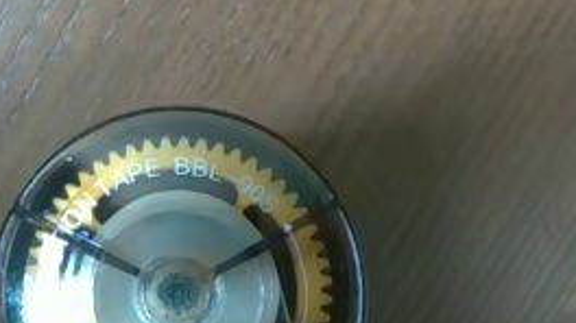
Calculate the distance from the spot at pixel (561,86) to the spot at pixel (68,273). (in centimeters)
12.7 cm
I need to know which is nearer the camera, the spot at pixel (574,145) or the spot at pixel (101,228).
the spot at pixel (101,228)
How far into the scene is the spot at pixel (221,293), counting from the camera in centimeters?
8.2 cm
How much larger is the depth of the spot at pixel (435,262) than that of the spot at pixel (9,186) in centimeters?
3.4 cm
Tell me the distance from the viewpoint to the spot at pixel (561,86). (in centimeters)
16.9 cm
